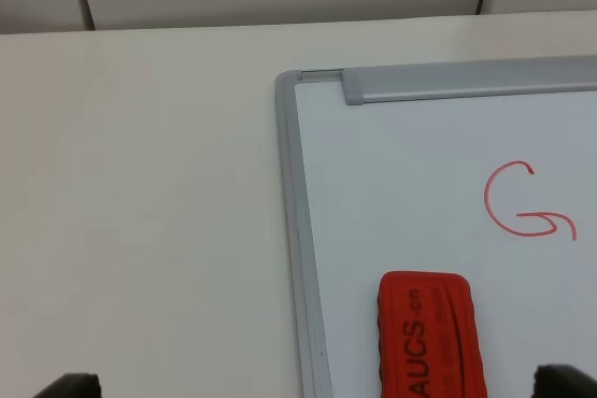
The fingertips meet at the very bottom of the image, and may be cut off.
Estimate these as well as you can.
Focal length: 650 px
How far ahead of the fingertips, along the approach axis, is the eraser at <432, 356>, in mm?

214

For alignment with the eraser at <432, 356>, would you move the gripper left or right?

right

